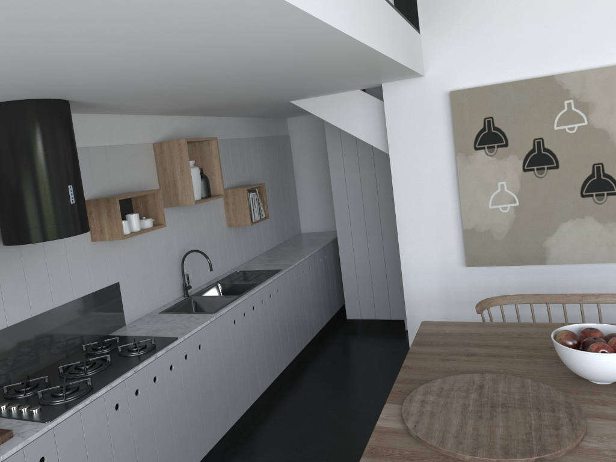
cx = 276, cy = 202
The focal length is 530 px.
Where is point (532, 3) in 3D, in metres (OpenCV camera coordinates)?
(1.62, -1.27, 3.39)

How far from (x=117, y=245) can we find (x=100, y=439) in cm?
134

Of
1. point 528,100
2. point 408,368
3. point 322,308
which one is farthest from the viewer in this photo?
point 322,308

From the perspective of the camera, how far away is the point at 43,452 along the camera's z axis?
2.19 meters

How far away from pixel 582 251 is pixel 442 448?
2303mm

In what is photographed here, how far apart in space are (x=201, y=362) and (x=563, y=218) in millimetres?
2482

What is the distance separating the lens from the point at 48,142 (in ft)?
8.35

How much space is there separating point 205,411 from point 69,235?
1442 millimetres

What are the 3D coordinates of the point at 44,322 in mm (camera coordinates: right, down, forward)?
(-1281, 663, 2932)

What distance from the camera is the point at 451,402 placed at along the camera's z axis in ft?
6.40

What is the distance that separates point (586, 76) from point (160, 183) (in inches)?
115

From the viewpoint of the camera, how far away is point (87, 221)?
9.05 feet

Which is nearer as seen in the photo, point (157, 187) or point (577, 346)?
point (577, 346)

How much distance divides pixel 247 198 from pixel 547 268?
95.7 inches

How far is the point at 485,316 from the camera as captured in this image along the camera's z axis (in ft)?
12.3

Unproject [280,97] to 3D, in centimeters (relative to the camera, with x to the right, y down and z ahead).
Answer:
(2, -77, 390)

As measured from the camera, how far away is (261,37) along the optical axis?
182cm

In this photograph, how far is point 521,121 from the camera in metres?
3.45

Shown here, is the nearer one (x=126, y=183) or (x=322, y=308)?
(x=126, y=183)

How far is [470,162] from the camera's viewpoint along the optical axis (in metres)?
3.61

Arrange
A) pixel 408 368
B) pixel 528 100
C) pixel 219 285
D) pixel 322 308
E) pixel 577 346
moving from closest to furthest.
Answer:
pixel 577 346, pixel 408 368, pixel 528 100, pixel 219 285, pixel 322 308

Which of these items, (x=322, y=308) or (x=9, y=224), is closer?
(x=9, y=224)

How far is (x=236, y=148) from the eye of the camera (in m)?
5.13
